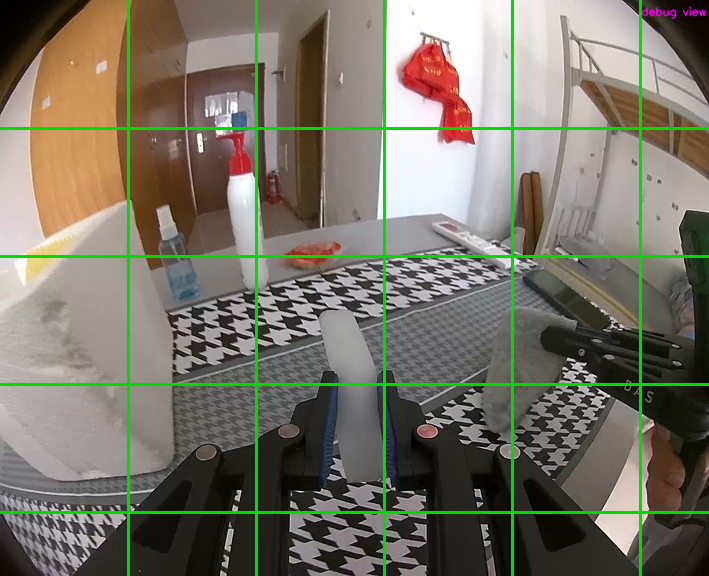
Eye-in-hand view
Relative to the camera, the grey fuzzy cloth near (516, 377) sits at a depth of 0.18 meters.
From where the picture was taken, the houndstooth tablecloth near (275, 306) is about 0.31 meters away.
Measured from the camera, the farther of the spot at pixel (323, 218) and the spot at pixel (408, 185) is the spot at pixel (323, 218).
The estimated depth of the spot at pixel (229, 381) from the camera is 0.22 meters.
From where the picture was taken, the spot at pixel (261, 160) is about 3.12 meters away.
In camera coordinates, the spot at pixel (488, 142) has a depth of 1.41 meters.
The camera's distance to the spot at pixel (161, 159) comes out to 1.45 meters.
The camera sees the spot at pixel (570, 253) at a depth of 1.16 meters.
